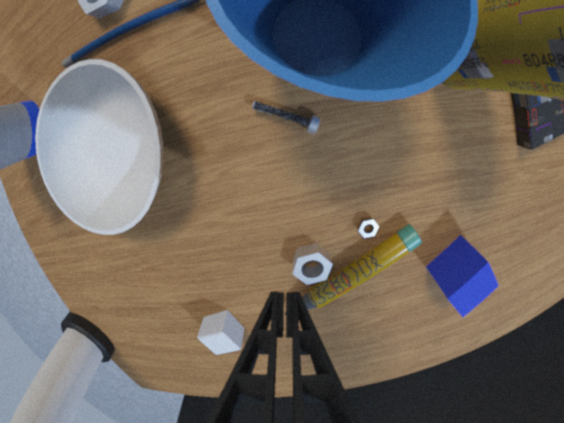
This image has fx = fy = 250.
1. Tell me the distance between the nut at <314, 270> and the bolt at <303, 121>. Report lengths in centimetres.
Approx. 10.9 cm
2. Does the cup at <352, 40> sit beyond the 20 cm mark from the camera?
No
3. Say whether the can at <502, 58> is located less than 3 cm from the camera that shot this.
No
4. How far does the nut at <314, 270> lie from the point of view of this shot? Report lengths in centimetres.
Approx. 18.7 cm
